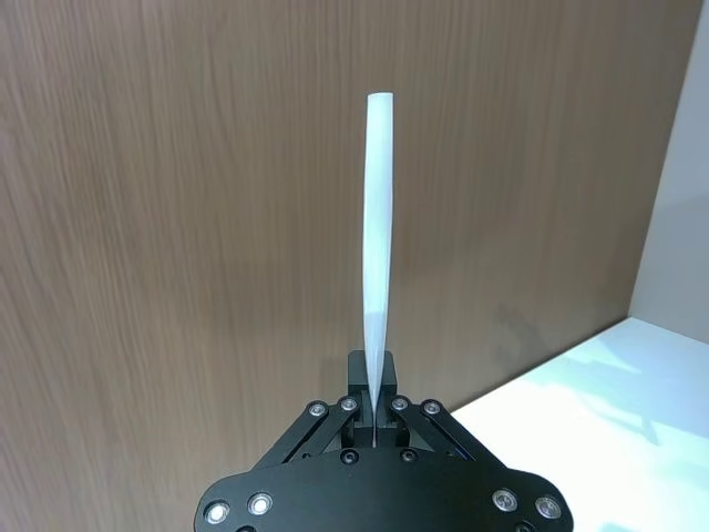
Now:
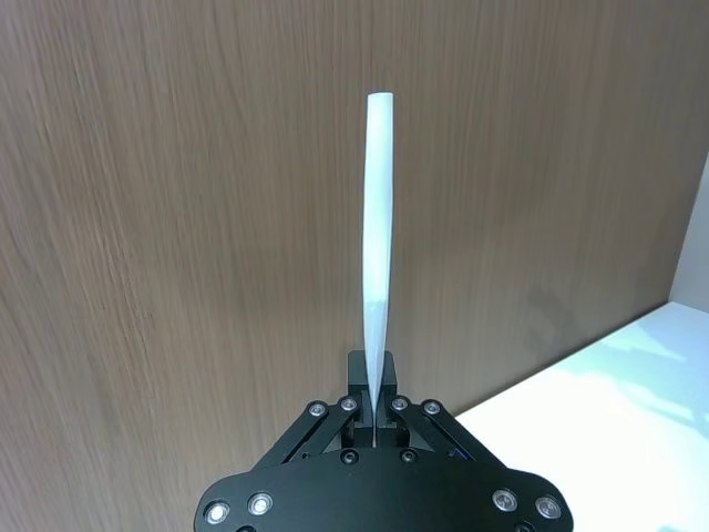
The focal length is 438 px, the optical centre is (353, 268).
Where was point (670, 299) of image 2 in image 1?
[629, 315]
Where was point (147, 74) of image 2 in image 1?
[153, 124]
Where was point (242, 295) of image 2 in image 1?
[231, 314]
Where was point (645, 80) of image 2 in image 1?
[598, 118]
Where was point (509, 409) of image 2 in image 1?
[477, 418]
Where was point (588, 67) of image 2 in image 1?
[546, 107]
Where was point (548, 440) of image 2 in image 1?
[512, 446]
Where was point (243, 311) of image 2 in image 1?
[232, 329]
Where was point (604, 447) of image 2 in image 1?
[562, 452]
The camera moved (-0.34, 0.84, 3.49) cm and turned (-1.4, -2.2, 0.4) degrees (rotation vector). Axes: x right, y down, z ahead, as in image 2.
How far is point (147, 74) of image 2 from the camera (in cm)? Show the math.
Match in image 1: (153, 124)
Lens distortion: small
Corrected for the turn = (153, 124) rotated by (1.4, 2.2, -0.4) degrees = (170, 116)
Shift in y = 116 - 74 = 42 px
Pixels from centre = 116 - 268 = -152 px
Depth = (focal length × move down - pixels from centre × move ahead) / shift = (438 × 0.84 - (-152) × 3.49) / 42 = (367.92 - (-530.48)) / 42 = 898.4 / 42 = 21.4 cm
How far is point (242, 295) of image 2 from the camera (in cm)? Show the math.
Match in image 1: (231, 314)
Lens distortion: small
Corrected for the turn = (231, 314) rotated by (1.4, 2.2, -0.4) degrees = (249, 304)
Shift in y = 304 - 295 = 9 px, too small to triangulate
Estimated depth ≈ 28.2 cm
